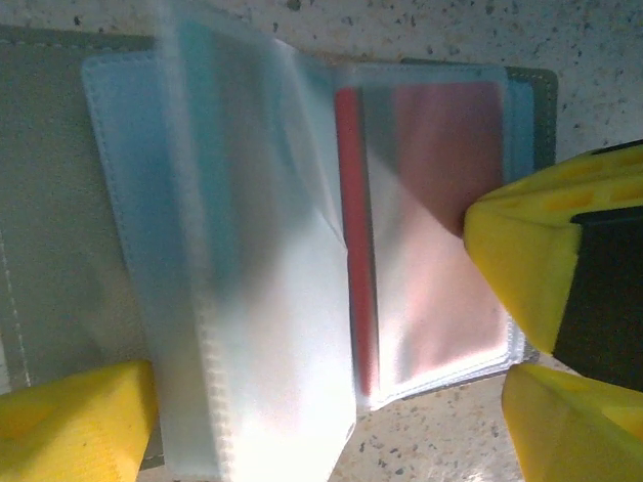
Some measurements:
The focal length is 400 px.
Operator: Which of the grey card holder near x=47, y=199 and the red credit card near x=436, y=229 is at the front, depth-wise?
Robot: The grey card holder.
